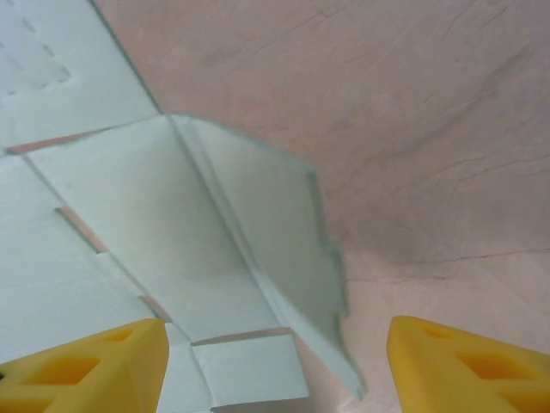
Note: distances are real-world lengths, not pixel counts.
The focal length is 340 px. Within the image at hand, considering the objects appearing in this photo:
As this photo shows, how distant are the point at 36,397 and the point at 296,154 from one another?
15.0 cm

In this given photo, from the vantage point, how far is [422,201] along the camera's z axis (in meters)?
0.140

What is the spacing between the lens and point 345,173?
16.4 cm

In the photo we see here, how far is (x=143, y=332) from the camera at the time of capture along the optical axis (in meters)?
0.081

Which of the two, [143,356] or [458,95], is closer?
[143,356]

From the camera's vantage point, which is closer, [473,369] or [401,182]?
[473,369]

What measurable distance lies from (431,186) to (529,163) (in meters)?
0.033

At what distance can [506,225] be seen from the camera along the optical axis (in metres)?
0.120

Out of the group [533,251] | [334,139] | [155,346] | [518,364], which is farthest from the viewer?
[334,139]

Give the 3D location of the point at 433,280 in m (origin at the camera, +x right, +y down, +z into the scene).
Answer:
(0.066, 0.029, 0.136)

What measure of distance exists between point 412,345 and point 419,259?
0.227ft

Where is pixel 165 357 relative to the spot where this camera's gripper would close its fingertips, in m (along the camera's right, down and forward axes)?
(-0.031, 0.006, 0.000)

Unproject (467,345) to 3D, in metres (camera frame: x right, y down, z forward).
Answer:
(0.042, 0.029, 0.072)

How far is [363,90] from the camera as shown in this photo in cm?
15.9

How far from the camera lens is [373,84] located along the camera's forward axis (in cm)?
15.5

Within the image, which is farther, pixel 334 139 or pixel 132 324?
pixel 334 139

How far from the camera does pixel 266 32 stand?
0.661 feet

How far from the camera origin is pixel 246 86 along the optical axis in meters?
0.211

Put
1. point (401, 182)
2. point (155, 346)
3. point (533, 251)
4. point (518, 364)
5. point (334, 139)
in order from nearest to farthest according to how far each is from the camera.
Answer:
point (518, 364) → point (155, 346) → point (533, 251) → point (401, 182) → point (334, 139)

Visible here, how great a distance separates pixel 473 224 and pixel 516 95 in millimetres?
48

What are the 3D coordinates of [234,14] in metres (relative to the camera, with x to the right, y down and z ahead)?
(-0.024, -0.127, 0.221)

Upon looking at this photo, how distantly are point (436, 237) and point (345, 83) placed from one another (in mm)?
84

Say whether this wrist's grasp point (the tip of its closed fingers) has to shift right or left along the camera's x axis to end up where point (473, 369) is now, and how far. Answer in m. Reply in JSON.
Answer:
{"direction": "right", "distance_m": 0.041}

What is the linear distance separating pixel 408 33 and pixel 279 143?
82mm

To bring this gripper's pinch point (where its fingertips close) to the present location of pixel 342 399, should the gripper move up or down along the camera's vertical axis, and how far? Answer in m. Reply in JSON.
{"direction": "down", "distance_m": 0.057}

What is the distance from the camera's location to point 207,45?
0.785 ft

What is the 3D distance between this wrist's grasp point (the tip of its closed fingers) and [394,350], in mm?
32
